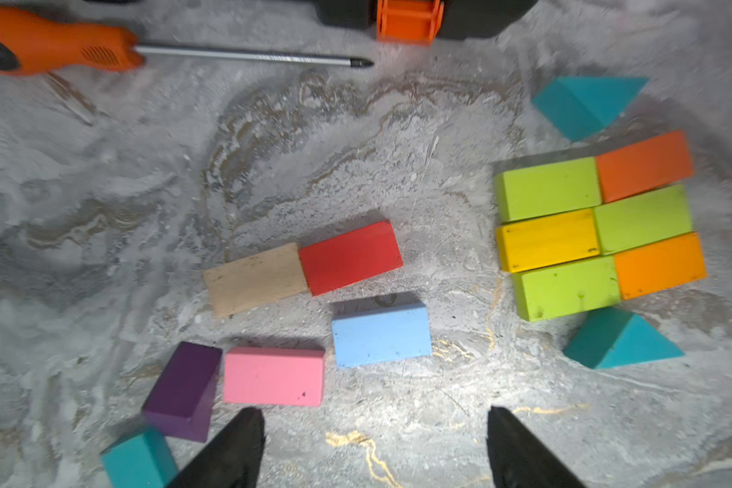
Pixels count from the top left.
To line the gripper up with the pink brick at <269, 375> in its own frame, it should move 6.6 centimetres to the left and 6.1 centimetres down.
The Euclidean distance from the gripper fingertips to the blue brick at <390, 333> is 9.6 centimetres.
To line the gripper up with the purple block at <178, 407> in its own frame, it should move 11.5 centimetres to the left and 6.7 centimetres down.
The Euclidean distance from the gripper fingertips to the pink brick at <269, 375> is 11.7 centimetres.
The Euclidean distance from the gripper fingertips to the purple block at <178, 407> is 14.5 centimetres.
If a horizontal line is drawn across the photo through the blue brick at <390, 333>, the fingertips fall below it.
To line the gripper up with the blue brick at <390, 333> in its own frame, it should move 0.9 centimetres to the right and 4.0 centimetres down.
